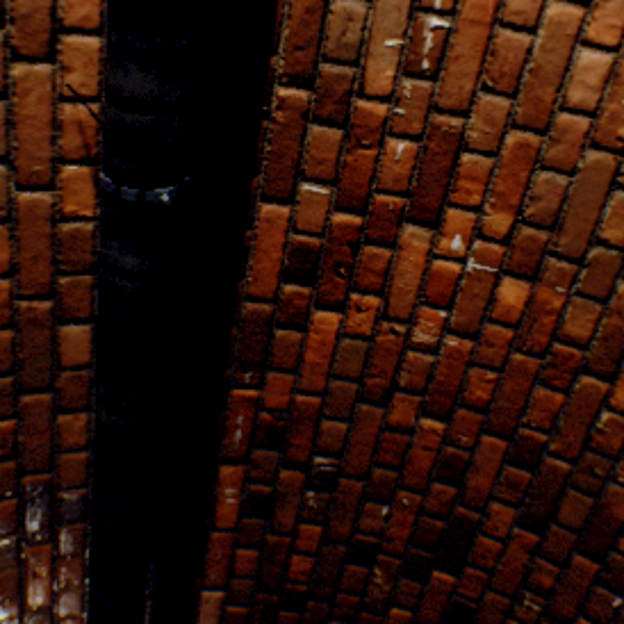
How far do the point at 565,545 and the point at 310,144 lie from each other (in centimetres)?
147

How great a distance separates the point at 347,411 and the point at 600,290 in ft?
2.71

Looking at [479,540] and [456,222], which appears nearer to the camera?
[456,222]

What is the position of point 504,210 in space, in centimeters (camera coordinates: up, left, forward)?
(26, -48, 177)

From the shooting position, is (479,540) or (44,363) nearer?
(44,363)

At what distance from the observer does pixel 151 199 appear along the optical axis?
1257 millimetres

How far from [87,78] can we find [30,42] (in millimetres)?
134

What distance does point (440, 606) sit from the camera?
2.71m

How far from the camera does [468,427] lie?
7.26 feet

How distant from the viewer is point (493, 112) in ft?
5.31

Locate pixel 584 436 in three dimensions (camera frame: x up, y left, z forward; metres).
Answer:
(-0.32, -0.77, 2.10)

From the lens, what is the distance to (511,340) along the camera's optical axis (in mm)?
1995

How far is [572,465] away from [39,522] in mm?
1582

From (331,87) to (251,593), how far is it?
1.90 meters

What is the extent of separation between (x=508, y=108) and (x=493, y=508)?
4.28ft

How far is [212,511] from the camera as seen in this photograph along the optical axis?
2.54m

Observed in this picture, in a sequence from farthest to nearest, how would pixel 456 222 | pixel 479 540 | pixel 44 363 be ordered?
1. pixel 479 540
2. pixel 44 363
3. pixel 456 222

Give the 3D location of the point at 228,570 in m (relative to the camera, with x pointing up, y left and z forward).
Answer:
(-0.83, 0.27, 2.74)

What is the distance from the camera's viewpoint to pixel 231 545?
2.66 meters

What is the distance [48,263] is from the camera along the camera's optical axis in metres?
1.83

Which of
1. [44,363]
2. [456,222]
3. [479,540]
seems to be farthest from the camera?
[479,540]

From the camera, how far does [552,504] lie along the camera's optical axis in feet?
7.48
